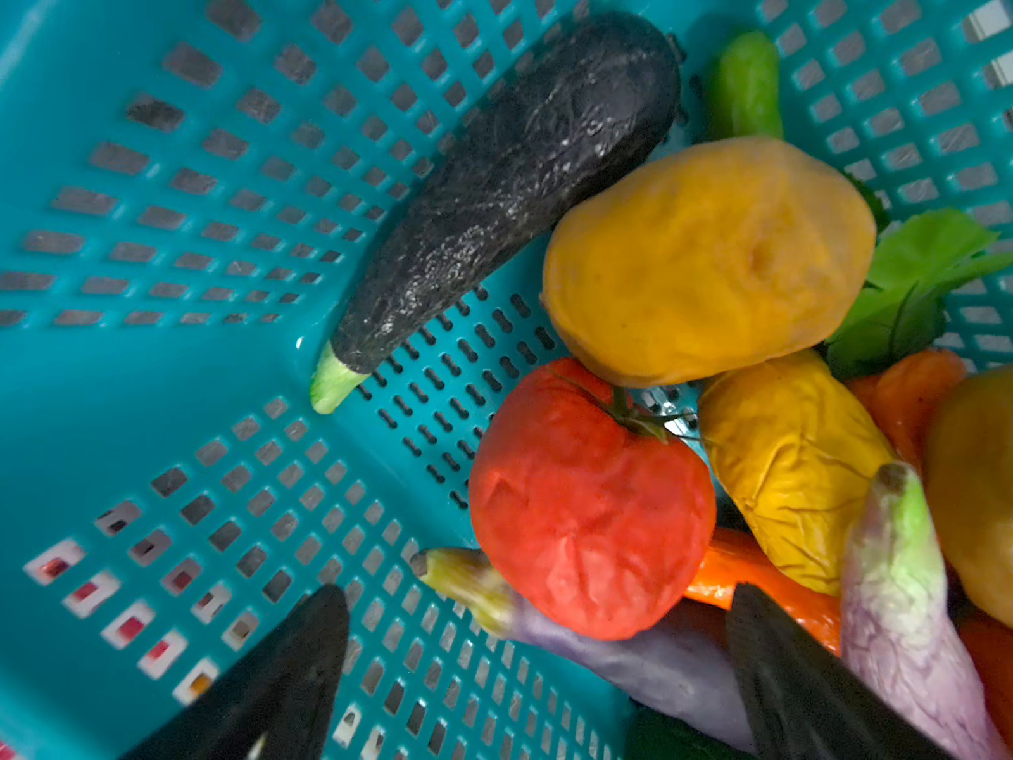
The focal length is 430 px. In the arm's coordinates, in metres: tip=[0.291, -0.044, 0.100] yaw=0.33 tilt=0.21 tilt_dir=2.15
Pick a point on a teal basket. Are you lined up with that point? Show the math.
Teal basket: pixel (178, 156)
Where the gripper would land: (535, 554)
Gap right in the picture ≈ -0.067 m
Gap up in the picture ≈ 0.088 m
Picture right, in the arm's axes = (cos(yaw), sin(yaw)) = (cos(0.33), sin(0.33)) = (0.946, 0.324)
Picture up, in the arm's axes = (-sin(yaw), cos(yaw)) = (-0.324, 0.946)
Move = gap right * picture right + gap up * picture up = -0.067 * (0.946, 0.324) + 0.088 * (-0.324, 0.946) = (-0.092, 0.062) m
Target = tip + move = (0.291, -0.044) + (-0.092, 0.062) = (0.199, 0.018) m
Distance to move = sqrt((-0.092)^2 + 0.062^2) = 0.111 m
Lined up (within 0.02 m)? 0.111 >= 0.02, so no
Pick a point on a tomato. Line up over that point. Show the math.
Tomato: pixel (591, 500)
Where the gripper would land: (535, 554)
Gap right in the picture ≈ 0.015 m
Gap up in the picture ≈ 0.015 m
Picture right, in the arm's axes = (cos(yaw), sin(yaw)) = (cos(0.33), sin(0.33)) = (0.946, 0.324)
Picture up, in the arm's axes = (-sin(yaw), cos(yaw)) = (-0.324, 0.946)
Move = gap right * picture right + gap up * picture up = 0.015 * (0.946, 0.324) + 0.015 * (-0.324, 0.946) = (0.009, 0.019) m
Target = tip + move = (0.291, -0.044) + (0.009, 0.019) = (0.300, -0.025) m
Distance to move = sqrt(0.009^2 + 0.019^2) = 0.021 m
Lined up already (within 0.02 m)? 0.021 >= 0.02, so no
